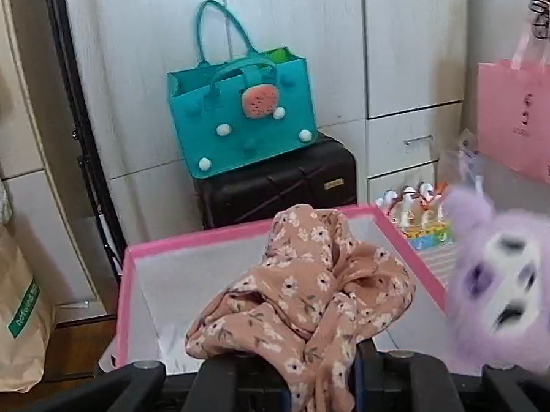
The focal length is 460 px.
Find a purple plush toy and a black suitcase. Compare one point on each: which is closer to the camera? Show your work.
Purple plush toy: at (519, 262), depth ≈ 18.5 cm
Black suitcase: at (318, 174), depth ≈ 100.1 cm
Comparison: 18.5 < 100.1
Closer: purple plush toy
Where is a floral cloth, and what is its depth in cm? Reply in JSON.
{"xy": [322, 292], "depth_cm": 13.4}
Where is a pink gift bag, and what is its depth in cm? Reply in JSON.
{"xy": [530, 130], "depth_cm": 99.9}
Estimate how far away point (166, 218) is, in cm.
114.6
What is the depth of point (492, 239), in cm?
19.8
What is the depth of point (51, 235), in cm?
113.7
